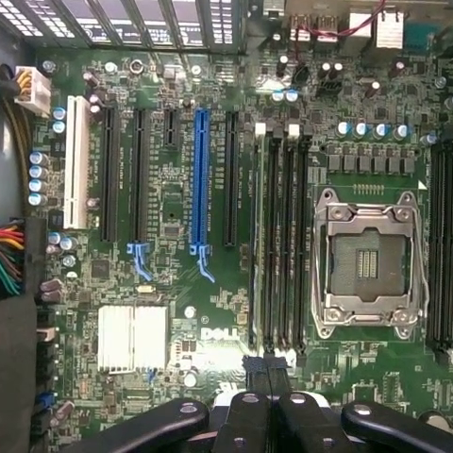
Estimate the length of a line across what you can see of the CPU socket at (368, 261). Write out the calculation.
True size ≈ 8.4 cm
Opposite edges: (368, 325), (369, 204)
Apparent size = √((369 − 368)² + (325 − 204)²) = 121 px
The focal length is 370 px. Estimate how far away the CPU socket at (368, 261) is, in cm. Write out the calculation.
Distance from the camera = focal length × true size / apparent size = 370 × 8.4 / 121 = 25.7 cm
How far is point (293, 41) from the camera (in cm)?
24.8
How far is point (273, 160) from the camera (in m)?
0.258
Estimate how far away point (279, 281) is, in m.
0.258
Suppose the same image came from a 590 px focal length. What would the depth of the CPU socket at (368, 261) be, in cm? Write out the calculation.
Distance from the camera = focal length × true size / apparent size = 590 × 8.4 / 121 = 41.0 cm
